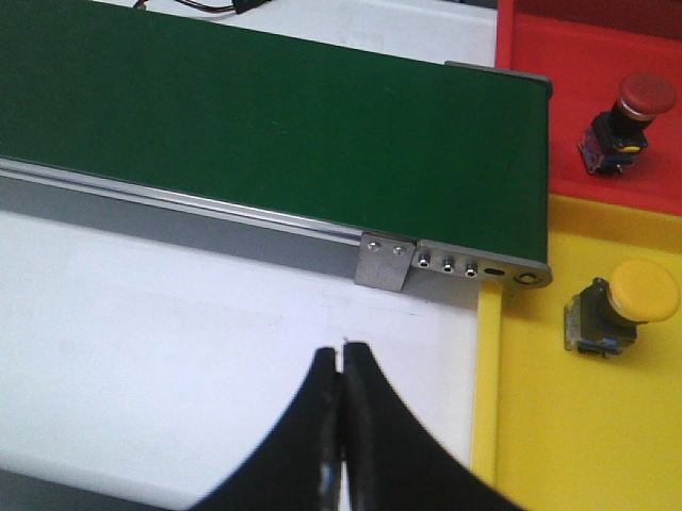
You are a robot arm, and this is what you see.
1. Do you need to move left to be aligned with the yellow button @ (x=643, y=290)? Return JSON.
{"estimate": false}
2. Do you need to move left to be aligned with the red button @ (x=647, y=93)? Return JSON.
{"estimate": false}
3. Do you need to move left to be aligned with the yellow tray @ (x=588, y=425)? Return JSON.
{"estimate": false}
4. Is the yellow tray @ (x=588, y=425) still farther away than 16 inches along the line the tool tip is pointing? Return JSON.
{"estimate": false}
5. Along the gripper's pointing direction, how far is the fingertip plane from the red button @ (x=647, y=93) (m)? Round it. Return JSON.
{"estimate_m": 0.28}
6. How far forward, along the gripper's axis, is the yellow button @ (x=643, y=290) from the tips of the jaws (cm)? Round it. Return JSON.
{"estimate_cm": 17}
